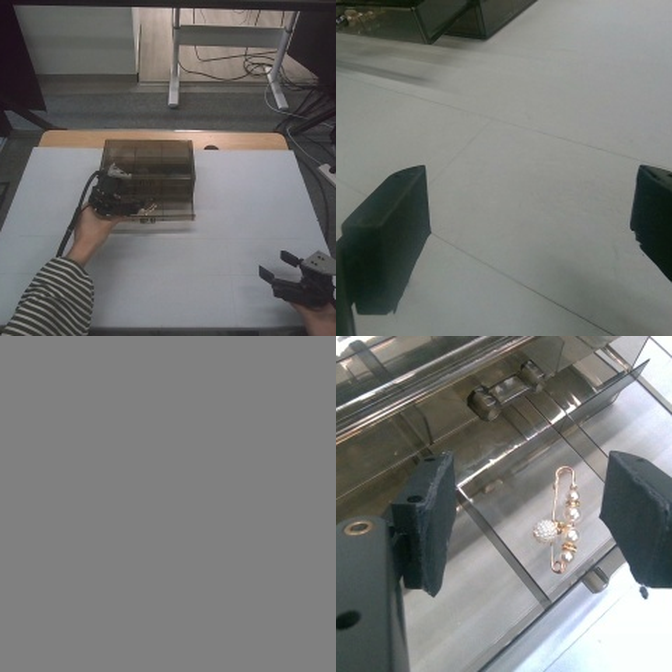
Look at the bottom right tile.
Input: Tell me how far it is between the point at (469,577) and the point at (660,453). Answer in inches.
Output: Around 6.4 inches.
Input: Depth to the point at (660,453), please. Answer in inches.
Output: 8.6 inches or so.
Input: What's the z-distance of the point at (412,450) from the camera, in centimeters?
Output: The point at (412,450) sits about 12.4 centimeters away.
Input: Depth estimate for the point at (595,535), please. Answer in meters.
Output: 0.192 meters or so.
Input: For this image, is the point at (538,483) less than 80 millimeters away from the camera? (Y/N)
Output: N.
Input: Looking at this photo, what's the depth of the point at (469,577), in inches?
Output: Estimated at 7.0 inches.
